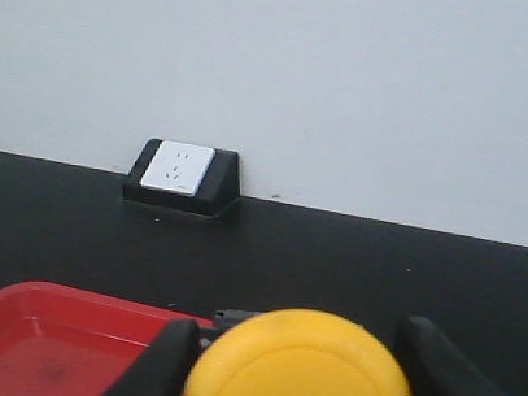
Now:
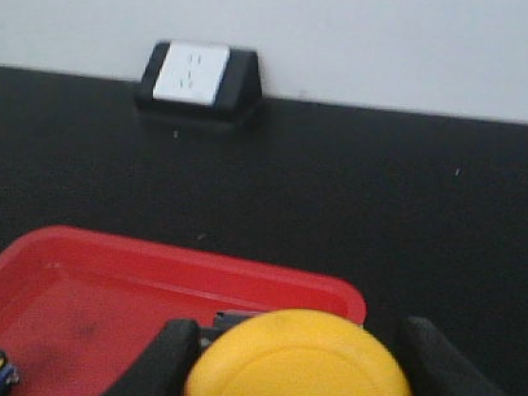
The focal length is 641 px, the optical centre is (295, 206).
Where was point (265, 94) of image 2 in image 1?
[242, 192]
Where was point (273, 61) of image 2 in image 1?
[252, 164]
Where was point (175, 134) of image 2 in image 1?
[157, 220]
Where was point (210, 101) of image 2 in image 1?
[192, 193]
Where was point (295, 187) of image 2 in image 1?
[263, 270]
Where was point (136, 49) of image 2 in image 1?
[129, 147]
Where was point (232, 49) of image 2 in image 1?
[217, 149]
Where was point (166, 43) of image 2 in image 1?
[158, 139]
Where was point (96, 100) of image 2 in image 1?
[85, 186]
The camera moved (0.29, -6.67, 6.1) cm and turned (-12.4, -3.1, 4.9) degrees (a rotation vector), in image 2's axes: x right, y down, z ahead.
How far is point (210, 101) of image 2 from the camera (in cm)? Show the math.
Match in image 1: (192, 193)
Lens distortion: small
With the camera's turn undone = (192, 193) rotated by (12.4, 3.1, -4.9) degrees = (218, 60)
Disparity in y = 60 - 101 = -41 px
Pixels from centre = 60 - 206 = -146 px
Depth = (focal length × move down - pixels from centre × move ahead) / disparity = (641 × (-6.67) - (-146) × 6.1) / (-41) = (-4275.47 - (-890.6)) / (-41) = -3384.87 / (-41) = 82.6 cm
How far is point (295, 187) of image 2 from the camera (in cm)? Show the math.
Match in image 1: (263, 270)
Lens distortion: small
With the camera's turn undone = (263, 270) rotated by (12.4, 3.1, -4.9) degrees = (297, 132)
Disparity in y = 132 - 187 = -55 px
Pixels from centre = 132 - 206 = -74 px
Depth = (focal length × move down - pixels from centre × move ahead) / disparity = (641 × (-6.67) - (-74) × 6.1) / (-55) = (-4275.47 - (-451.4)) / (-55) = -3824.07 / (-55) = 69.5 cm
